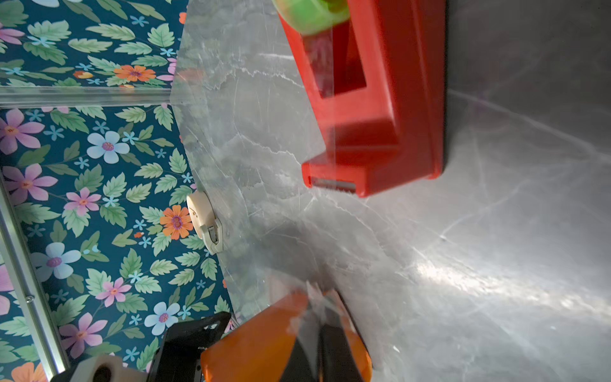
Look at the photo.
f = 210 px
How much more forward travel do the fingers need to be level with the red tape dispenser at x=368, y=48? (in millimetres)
Along where the gripper points, the separation between its tips and the red tape dispenser at x=368, y=48 is 36 mm.
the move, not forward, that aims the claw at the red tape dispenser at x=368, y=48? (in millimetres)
Aiming the tool tip at the red tape dispenser at x=368, y=48 without moving forward requires 20 mm right and 95 mm up.
